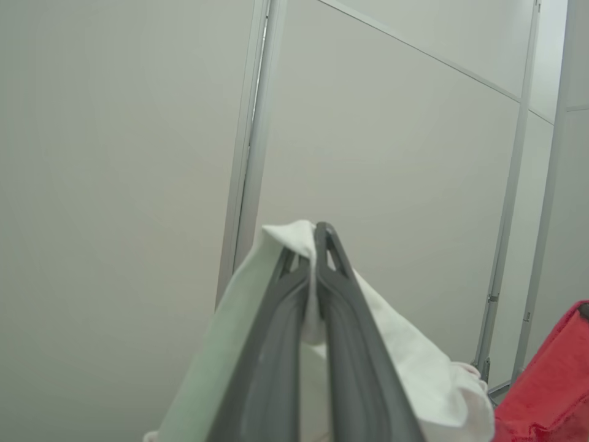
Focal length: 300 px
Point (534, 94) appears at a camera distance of forty inches.
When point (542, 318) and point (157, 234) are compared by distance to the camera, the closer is point (157, 234).
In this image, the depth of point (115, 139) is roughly twenty-two inches.
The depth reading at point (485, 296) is forty-five inches.
